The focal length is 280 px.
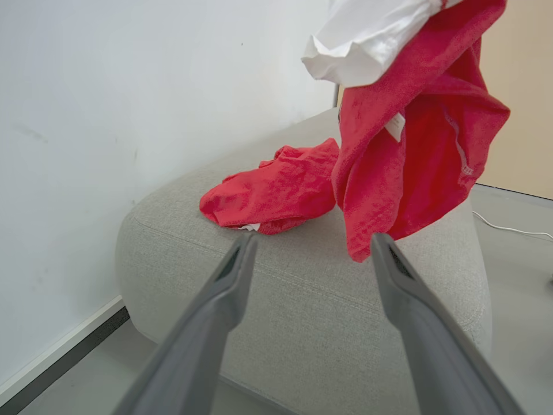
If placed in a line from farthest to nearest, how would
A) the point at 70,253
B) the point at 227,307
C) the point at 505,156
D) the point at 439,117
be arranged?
the point at 505,156 > the point at 70,253 > the point at 439,117 > the point at 227,307

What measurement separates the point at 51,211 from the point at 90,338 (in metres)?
0.277

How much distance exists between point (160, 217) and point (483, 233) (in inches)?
44.15

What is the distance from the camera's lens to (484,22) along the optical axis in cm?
14.8

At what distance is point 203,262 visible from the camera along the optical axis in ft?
1.251

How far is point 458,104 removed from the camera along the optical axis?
0.212m

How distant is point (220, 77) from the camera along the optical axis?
74.6 centimetres

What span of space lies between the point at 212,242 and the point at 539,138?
5.027 feet

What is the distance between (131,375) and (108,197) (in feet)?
1.132

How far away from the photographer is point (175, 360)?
0.202 ft

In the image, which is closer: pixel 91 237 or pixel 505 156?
pixel 91 237

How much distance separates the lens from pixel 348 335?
11.77 inches

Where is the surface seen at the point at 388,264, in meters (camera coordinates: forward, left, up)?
(0.085, -0.036, -0.018)

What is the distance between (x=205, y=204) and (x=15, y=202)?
28.1cm

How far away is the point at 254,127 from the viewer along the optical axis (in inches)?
36.94

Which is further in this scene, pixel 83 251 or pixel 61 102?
pixel 83 251

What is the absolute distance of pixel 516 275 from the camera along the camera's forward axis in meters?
0.796

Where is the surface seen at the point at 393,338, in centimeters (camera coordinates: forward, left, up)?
(28.3, -12.5, -14.1)

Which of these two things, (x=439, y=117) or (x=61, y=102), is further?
(x=61, y=102)

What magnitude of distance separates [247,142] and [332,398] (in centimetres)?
76.1

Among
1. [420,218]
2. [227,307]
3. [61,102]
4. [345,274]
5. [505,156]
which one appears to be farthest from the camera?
[505,156]

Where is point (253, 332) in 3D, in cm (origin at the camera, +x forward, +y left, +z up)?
(35.8, 3.0, -16.1)

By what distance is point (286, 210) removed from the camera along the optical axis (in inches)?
13.32
